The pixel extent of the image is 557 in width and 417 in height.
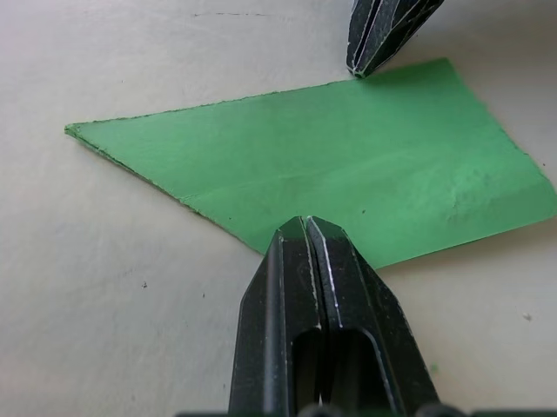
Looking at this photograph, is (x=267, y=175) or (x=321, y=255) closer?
(x=321, y=255)

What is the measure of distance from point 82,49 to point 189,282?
4.27 inches

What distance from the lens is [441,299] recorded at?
9.8cm

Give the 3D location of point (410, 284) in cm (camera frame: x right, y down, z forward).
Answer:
(3.8, 2.2, 9.9)

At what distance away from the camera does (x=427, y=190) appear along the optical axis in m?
0.11

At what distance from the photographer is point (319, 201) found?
10.7 cm

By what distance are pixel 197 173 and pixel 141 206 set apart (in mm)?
20

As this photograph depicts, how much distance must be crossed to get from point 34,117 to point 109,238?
0.06m

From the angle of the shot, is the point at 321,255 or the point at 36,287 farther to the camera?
the point at 36,287

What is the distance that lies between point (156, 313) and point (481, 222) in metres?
0.10

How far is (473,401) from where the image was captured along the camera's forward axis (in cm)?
8.8

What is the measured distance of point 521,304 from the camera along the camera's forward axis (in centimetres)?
9.8

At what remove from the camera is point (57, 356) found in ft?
0.29

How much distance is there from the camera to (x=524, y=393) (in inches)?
3.51

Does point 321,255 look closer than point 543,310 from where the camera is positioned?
Yes

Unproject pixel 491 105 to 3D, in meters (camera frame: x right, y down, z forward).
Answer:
(0.080, -0.038, 0.127)

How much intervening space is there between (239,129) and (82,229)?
0.06 m

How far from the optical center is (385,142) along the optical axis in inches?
4.63

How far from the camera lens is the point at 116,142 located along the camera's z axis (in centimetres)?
11.4

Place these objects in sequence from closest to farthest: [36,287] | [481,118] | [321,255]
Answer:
[321,255], [36,287], [481,118]

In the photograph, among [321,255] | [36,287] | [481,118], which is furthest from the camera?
[481,118]

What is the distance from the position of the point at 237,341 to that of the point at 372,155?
7.8 centimetres

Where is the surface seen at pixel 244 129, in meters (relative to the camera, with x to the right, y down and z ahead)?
(-0.012, -0.026, 0.116)
